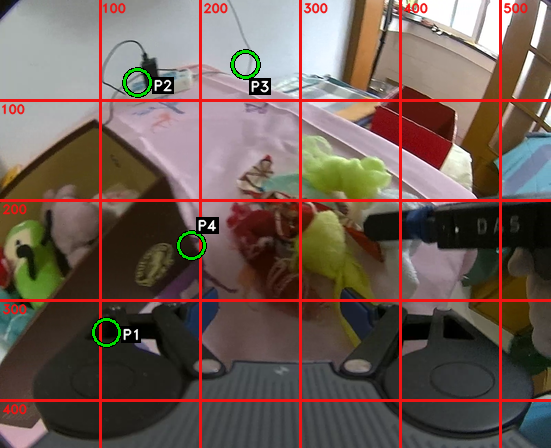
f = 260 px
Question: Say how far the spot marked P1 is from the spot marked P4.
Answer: 17.0 centimetres.

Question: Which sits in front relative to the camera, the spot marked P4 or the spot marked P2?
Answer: The spot marked P4.

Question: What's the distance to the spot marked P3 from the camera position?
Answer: 77.9 centimetres.

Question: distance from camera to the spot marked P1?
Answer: 7.2 centimetres.

